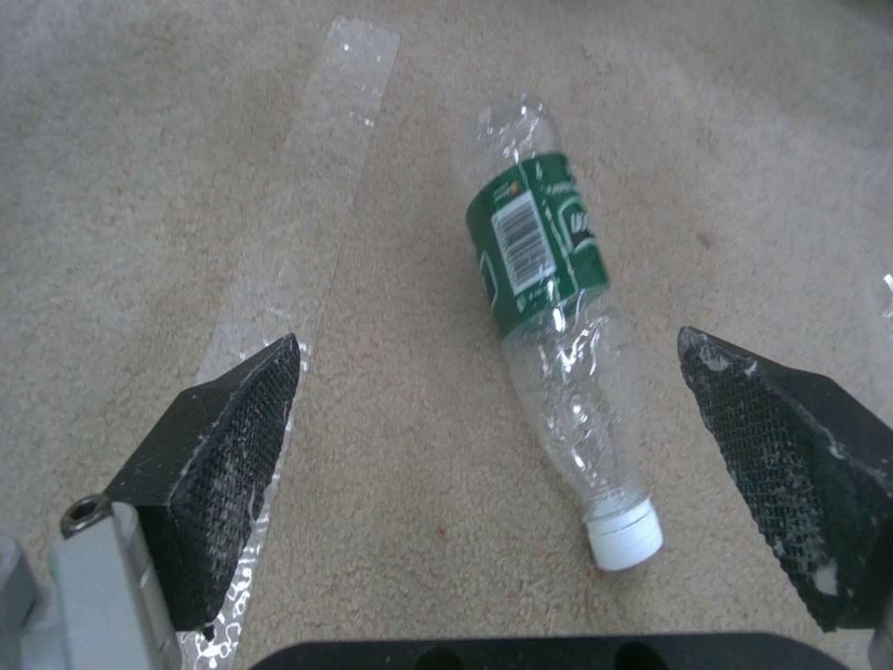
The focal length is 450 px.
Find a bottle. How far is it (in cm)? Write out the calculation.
Location: (566, 336)
Opposite edges: (504, 356), (620, 313)
Size in pixels = sqrt((620 - 504)^2 + (356 - 313)^2) = 124 px
True size ≈ 5.7 cm
Distance from the camera = focal length * true size / size in pixels = 450 * 5.7 / 124 = 20.7 cm
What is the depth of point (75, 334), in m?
0.210
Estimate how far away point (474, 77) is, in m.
0.334
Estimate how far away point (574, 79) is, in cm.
35.9
